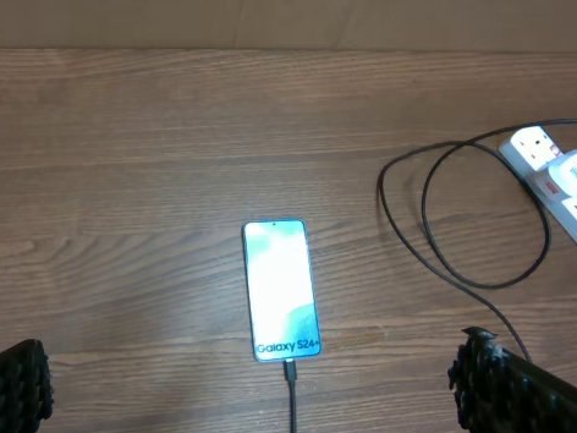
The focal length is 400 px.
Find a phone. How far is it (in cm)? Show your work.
Location: (281, 299)
Edge pixels: (273, 221), (288, 357)
Size in pixels = √((288 - 273)² + (357 - 221)²) = 137 px
Actual size ≈ 15.5 cm
Distance = focal length × actual size / size in pixels = 400 × 15.5 / 137 = 45.3 cm
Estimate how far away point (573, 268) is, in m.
0.53
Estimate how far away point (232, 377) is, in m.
0.43
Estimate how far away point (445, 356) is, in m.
0.47
